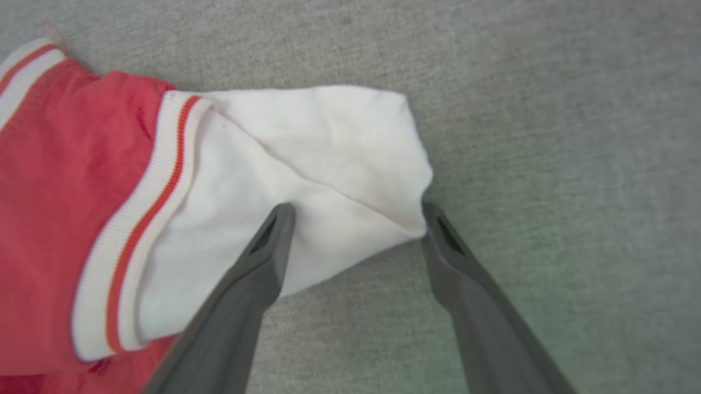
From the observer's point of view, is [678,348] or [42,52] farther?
[42,52]

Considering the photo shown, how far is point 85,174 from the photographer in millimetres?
101

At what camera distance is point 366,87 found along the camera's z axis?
98mm

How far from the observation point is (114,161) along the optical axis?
0.10m

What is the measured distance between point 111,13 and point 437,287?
158 mm

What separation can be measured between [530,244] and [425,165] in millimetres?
39

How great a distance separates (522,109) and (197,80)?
0.11 meters

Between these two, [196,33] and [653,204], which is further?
[196,33]

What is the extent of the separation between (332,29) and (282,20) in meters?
0.02

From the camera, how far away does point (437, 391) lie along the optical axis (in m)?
0.10

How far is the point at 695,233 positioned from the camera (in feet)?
0.27

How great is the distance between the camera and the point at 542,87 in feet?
0.29

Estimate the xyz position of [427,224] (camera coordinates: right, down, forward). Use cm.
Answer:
(2.3, 0.8, 9.2)

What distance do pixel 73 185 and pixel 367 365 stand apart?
11.8 cm

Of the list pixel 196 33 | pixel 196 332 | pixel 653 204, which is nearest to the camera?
pixel 196 332

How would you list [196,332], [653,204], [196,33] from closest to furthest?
[196,332] → [653,204] → [196,33]

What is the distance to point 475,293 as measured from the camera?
0.07 m

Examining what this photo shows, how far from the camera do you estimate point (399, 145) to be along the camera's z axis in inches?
3.73

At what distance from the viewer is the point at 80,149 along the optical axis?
0.10 m

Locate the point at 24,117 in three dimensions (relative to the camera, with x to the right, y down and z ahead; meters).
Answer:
(-0.117, -0.029, 0.107)

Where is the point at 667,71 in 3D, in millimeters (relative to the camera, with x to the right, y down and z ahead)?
(88, -35, 81)

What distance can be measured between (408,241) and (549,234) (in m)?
0.04
